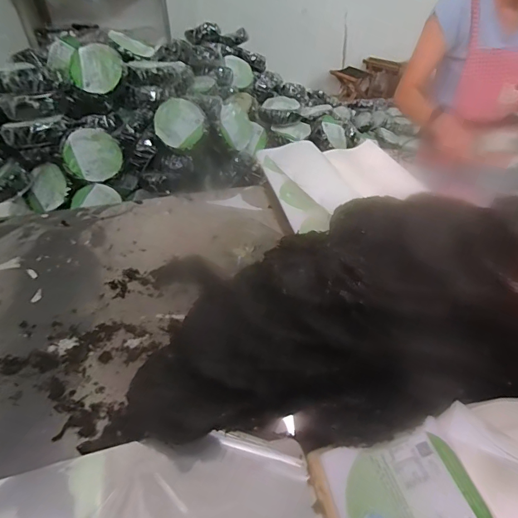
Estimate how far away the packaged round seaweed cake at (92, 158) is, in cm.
117.3
